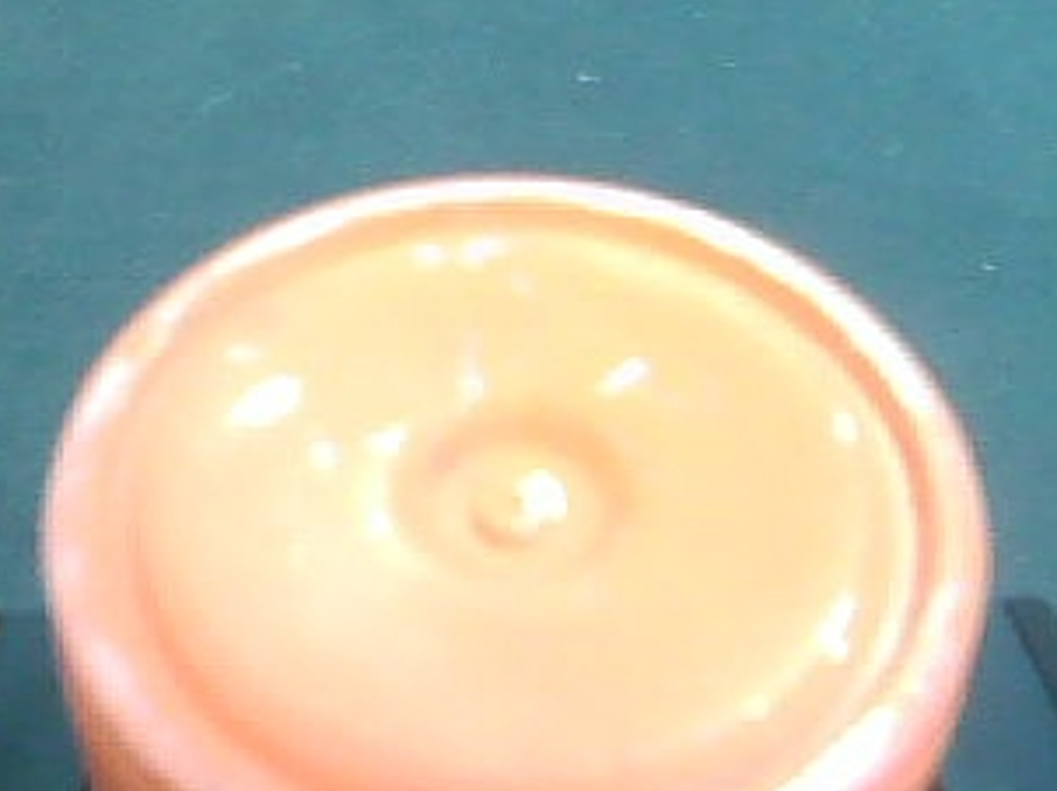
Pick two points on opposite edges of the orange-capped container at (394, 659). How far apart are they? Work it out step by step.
Real size ≈ 4.5 cm
Opposite edges: (64, 659), (971, 659)
Size in the image = 971 - 64 = 907 px
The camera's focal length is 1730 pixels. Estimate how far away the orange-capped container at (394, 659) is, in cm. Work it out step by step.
Depth = focal length * real size / size in the image = 1730 * 4.5 / 907 = 8.6 cm
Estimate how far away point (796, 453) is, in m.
0.095
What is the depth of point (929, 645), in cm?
8.7
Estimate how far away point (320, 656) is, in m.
0.085
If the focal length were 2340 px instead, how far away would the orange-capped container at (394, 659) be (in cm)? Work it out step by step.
Depth = focal length * real size / size in the image = 2340 * 4.5 / 907 = 11.6 cm
